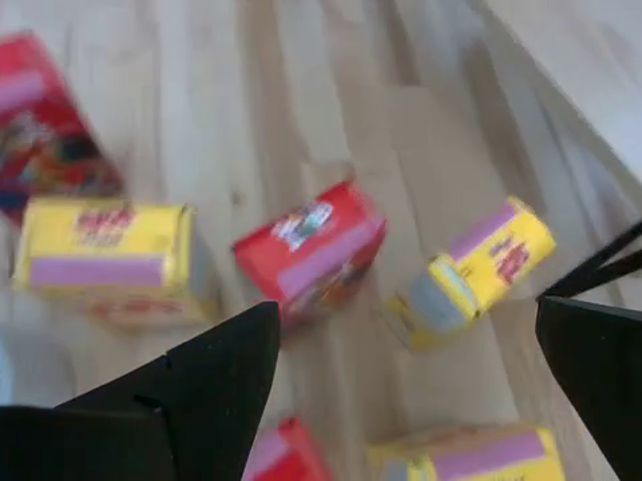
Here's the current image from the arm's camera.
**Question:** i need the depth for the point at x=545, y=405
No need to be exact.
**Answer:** 32 centimeters

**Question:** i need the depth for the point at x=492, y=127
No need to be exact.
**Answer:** 43 centimeters

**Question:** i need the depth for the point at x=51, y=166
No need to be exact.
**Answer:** 29 centimeters

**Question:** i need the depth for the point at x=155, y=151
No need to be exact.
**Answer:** 38 centimeters

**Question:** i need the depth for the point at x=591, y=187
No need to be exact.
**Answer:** 41 centimeters

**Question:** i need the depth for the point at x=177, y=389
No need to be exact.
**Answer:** 7 centimeters

